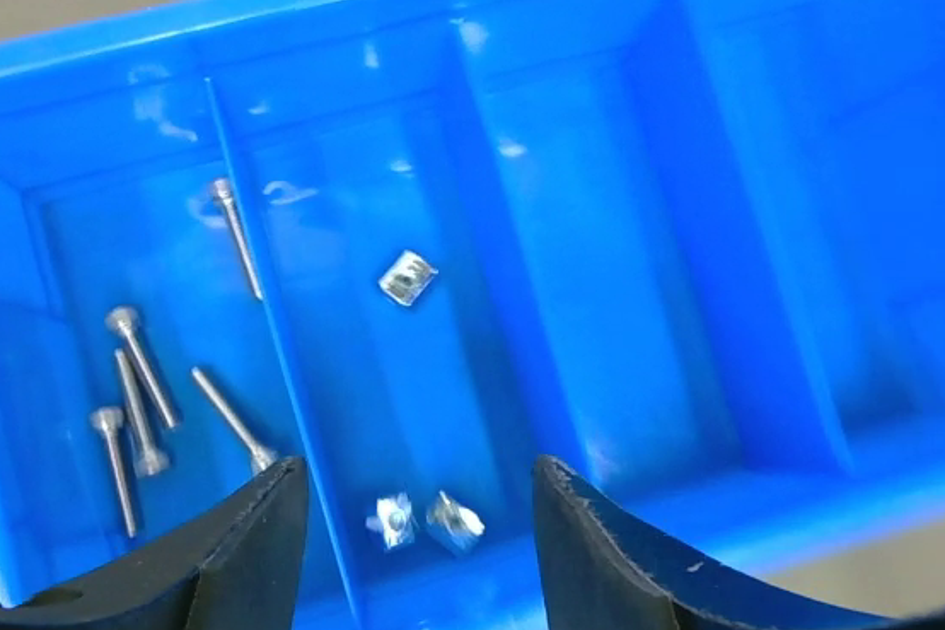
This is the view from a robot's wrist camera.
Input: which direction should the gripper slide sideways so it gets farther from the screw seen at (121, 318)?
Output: right
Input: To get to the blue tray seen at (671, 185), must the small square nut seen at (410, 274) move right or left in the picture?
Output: right
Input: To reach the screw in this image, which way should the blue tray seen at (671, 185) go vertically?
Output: down
